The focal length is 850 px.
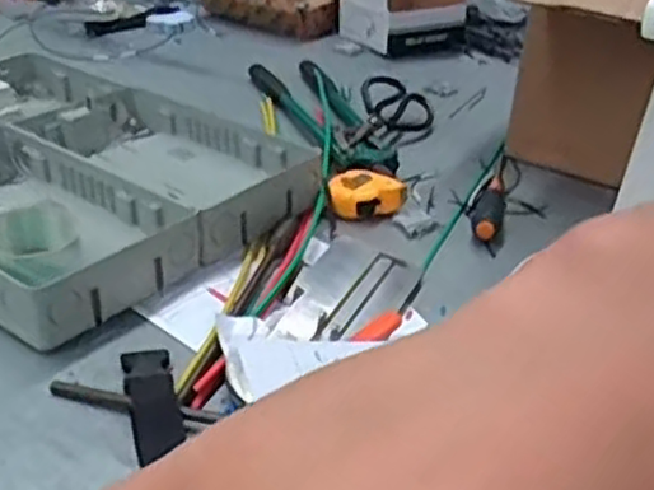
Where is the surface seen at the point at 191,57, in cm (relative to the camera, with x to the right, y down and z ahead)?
(-20.2, -27.9, 128.5)

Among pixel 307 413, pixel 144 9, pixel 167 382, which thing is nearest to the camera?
pixel 307 413

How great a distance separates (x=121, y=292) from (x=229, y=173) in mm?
239

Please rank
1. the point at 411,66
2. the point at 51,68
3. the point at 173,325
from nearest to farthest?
1. the point at 173,325
2. the point at 51,68
3. the point at 411,66

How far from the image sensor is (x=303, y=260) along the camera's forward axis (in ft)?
2.700

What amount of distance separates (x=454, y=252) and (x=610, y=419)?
0.692 meters

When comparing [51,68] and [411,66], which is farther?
[411,66]

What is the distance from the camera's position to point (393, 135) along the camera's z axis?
1.042 meters

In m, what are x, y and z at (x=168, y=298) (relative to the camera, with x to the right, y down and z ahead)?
(-0.140, 0.048, 0.753)

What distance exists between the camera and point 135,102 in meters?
1.035

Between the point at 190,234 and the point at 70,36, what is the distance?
2.266 ft

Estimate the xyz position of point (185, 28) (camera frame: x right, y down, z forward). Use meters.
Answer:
(-0.230, -0.351, 1.399)

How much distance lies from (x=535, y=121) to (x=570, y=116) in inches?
1.91

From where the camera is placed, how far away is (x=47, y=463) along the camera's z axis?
1.899 ft

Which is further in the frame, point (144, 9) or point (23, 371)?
point (144, 9)

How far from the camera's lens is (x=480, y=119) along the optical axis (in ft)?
3.734

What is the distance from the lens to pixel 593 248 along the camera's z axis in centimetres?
17.8

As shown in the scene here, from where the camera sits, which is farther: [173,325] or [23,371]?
[173,325]

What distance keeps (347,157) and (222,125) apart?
0.480 ft

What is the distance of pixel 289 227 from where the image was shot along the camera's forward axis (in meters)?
0.845

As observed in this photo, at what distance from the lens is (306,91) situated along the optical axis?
3.924 ft

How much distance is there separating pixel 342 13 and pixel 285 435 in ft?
4.219

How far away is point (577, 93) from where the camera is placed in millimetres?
919
